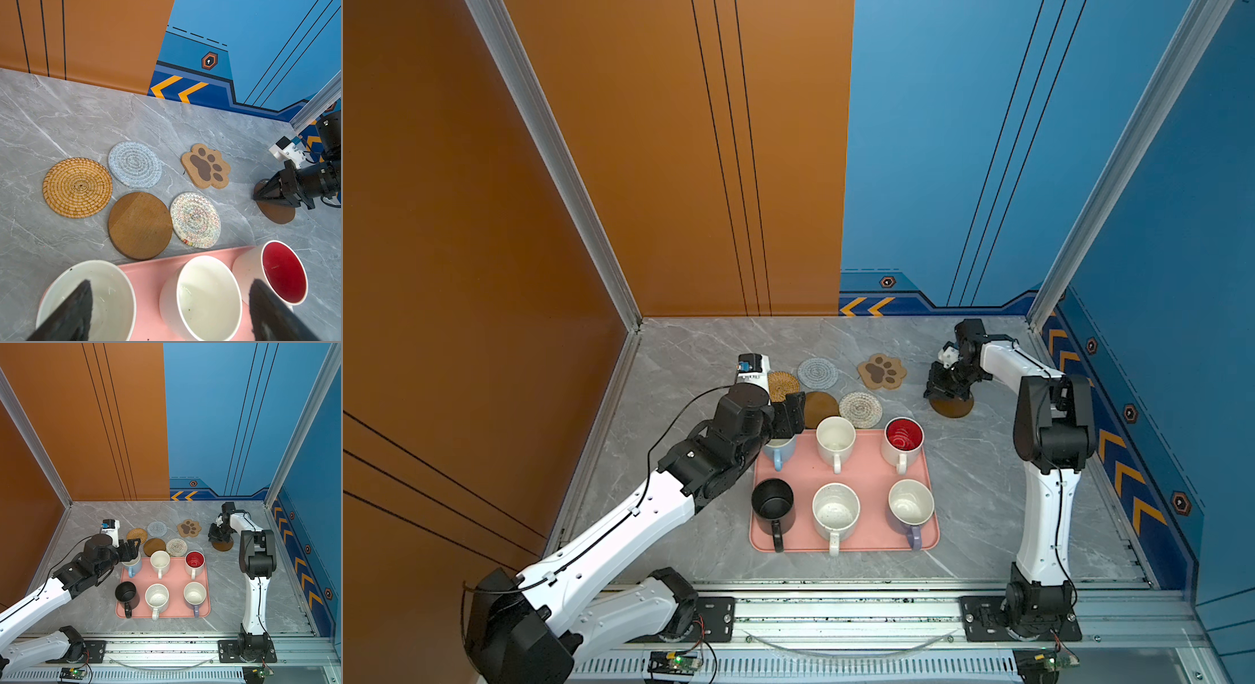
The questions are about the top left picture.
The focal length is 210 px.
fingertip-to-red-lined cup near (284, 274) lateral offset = 19.1 centimetres right
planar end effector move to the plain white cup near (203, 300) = 4.7 centimetres right, 19.2 centimetres down
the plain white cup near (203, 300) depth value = 29.2 centimetres
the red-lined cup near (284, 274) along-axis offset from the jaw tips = 17.8 centimetres
